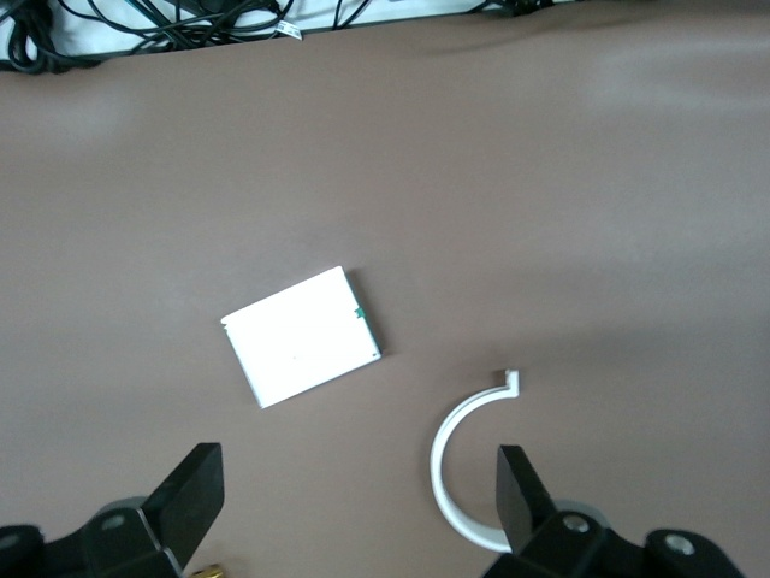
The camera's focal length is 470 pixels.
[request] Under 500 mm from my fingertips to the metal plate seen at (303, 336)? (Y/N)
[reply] Y
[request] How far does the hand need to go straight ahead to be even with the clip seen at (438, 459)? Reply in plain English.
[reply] The gripper's remaining advance to be level with the clip seen at (438, 459) is 29.6 cm.
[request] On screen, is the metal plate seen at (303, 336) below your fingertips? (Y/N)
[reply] N.
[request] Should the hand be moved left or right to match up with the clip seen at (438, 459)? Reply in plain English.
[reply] In this image, the clip seen at (438, 459) sits on the gripper's right.
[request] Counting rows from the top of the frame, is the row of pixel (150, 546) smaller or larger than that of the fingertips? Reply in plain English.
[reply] The row number is larger for pixel (150, 546).
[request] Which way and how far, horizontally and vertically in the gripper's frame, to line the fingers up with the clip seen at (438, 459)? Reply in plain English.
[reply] Aligning the claw with the clip seen at (438, 459) in the gripper frame takes 6.0 cm right and 13.1 cm down.
